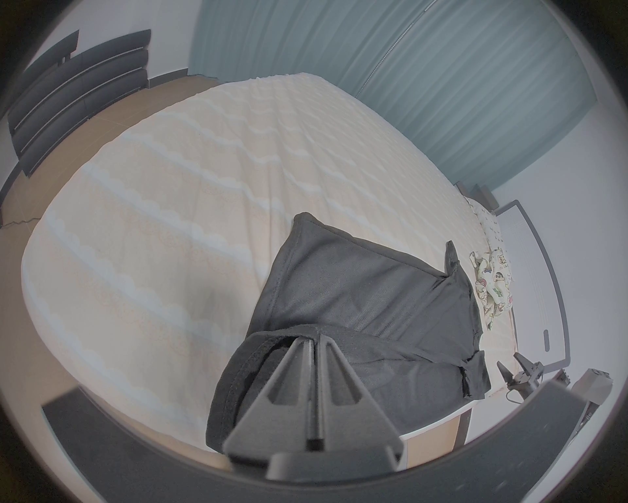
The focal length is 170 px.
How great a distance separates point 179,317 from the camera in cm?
11.3

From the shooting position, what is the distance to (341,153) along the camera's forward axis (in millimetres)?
349

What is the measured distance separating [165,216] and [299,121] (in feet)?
1.169

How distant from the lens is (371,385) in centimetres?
15.2

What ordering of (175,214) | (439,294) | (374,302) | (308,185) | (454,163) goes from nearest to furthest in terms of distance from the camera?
(175,214)
(374,302)
(308,185)
(439,294)
(454,163)

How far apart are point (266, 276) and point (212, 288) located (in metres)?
0.053

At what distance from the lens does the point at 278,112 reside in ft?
1.047

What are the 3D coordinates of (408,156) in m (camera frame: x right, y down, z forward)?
(0.457, -0.456, 0.679)

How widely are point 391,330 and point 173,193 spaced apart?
30.9cm

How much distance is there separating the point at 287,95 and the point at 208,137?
368mm

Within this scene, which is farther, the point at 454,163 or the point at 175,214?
the point at 454,163

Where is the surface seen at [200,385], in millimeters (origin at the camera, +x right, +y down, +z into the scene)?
(-90, 107, 99)

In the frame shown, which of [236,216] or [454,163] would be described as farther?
[454,163]

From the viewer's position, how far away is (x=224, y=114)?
239 mm

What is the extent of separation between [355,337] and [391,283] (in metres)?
0.105

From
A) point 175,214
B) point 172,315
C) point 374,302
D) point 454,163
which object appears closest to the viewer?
point 172,315

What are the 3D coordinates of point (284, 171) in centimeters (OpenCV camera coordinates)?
(-4.3, -12.1, 23.9)

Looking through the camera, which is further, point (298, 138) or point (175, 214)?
point (298, 138)

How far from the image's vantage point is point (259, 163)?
8.88 inches

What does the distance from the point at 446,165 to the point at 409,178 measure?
1.369m

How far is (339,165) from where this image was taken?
0.318 meters

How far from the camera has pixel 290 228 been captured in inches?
7.91

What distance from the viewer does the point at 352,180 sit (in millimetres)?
313
